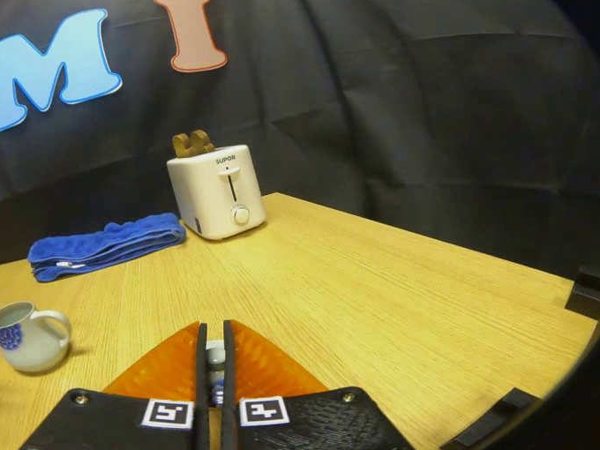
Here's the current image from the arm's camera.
Query: Please compare the point at x=285, y=3 and the point at x=61, y=251 and say which is nearer to the camera.
A) the point at x=285, y=3
B) the point at x=61, y=251
Result: B) the point at x=61, y=251
Query: Please compare the point at x=45, y=111 and the point at x=294, y=348 and say which is nearer to the camera.
A) the point at x=294, y=348
B) the point at x=45, y=111
Result: A) the point at x=294, y=348
Query: Please compare the point at x=109, y=61 and the point at x=23, y=128 and say which is nearer to the camera.
A) the point at x=23, y=128
B) the point at x=109, y=61
Result: A) the point at x=23, y=128
